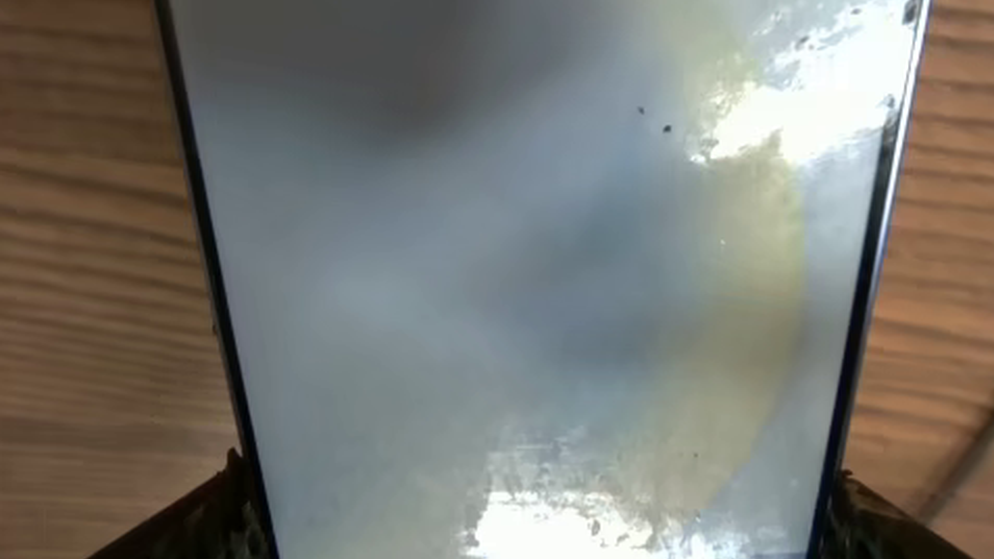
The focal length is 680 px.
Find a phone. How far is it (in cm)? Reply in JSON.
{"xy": [542, 99], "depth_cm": 6.8}
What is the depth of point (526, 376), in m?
0.08
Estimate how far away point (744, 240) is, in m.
0.07
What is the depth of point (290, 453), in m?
0.08
